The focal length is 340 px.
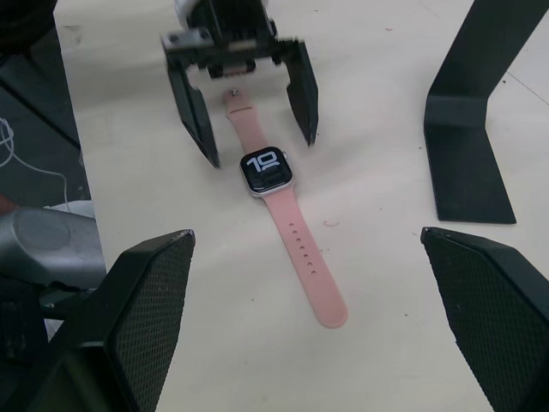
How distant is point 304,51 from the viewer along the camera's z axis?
24.8 cm

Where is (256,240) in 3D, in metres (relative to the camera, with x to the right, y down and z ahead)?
(-0.013, 0.026, 0.247)

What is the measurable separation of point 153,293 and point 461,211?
252 millimetres

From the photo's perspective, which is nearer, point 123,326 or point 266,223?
point 123,326

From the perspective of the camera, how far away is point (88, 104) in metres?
0.318

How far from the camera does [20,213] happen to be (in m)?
0.359

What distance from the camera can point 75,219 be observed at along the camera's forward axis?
0.411 meters

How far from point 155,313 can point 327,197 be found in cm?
20.7

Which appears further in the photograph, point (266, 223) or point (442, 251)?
point (266, 223)

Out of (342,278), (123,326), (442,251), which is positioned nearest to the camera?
(123,326)

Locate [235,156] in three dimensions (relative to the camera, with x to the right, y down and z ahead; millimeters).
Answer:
(-32, -40, 284)

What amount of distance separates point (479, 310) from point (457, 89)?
26.6cm

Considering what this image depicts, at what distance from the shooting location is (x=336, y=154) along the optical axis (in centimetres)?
28.6

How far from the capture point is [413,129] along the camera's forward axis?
0.307 meters

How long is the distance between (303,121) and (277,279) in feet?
0.391

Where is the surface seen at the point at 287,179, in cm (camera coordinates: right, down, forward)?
(1.0, -1.8, 25.0)

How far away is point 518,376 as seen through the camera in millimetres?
63

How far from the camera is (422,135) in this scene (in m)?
0.304

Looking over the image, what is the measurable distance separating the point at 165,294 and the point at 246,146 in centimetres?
21.8

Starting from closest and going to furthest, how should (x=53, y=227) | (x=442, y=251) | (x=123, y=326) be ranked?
(x=123, y=326)
(x=442, y=251)
(x=53, y=227)

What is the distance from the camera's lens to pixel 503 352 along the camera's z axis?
67mm

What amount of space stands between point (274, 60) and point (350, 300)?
0.618ft

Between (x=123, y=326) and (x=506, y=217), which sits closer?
(x=123, y=326)
